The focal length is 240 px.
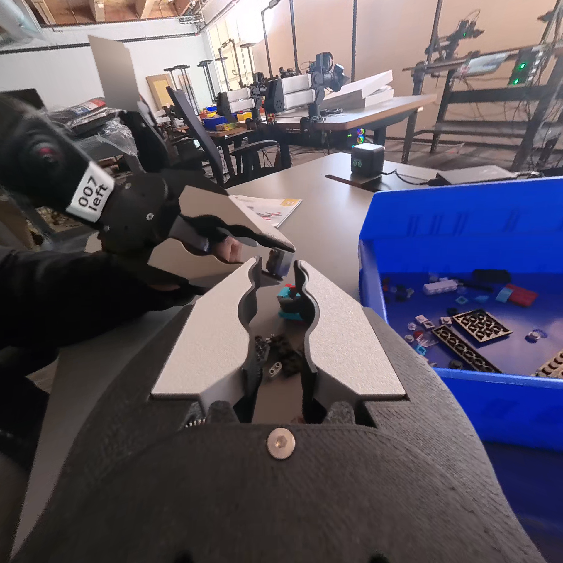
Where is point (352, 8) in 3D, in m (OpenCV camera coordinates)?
(0.999, -3.821, 3.305)

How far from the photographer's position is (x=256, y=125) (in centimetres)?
168.5

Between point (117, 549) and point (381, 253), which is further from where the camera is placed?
point (381, 253)

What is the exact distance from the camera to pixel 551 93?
1.787m

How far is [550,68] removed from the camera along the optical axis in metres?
1.896

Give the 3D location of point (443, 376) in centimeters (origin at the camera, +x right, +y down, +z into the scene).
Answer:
(6.9, 4.1, 10.1)

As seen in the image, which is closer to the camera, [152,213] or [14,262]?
[152,213]

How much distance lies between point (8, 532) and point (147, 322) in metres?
0.191

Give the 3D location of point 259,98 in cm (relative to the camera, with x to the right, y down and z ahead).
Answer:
(-15.4, -127.2, 163.8)

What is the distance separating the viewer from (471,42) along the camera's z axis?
2.561 m

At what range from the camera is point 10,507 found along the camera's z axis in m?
0.192

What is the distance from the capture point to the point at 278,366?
8.85 inches

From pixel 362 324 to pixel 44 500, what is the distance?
10.58 inches

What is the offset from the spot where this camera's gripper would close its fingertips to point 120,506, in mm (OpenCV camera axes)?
(-27, 54, -111)

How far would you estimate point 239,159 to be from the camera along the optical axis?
146.2 cm

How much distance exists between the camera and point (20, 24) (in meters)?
3.800

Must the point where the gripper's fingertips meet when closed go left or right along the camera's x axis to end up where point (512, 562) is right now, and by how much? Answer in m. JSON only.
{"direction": "right", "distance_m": 0.040}

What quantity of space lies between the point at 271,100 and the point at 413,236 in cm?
117.7

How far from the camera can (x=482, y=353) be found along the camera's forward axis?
0.206 meters

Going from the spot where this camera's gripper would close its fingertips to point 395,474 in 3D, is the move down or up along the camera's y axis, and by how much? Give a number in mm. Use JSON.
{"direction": "down", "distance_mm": 53}

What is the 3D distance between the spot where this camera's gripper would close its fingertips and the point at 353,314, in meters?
0.073

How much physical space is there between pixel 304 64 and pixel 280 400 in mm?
5813

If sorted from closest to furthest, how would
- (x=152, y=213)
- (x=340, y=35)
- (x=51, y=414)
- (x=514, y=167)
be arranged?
(x=152, y=213)
(x=51, y=414)
(x=514, y=167)
(x=340, y=35)

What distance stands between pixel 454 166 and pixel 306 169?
2.911 meters

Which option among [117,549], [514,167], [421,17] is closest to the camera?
[117,549]

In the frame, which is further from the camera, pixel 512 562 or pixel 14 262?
pixel 14 262

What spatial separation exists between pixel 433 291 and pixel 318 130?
1.282 m
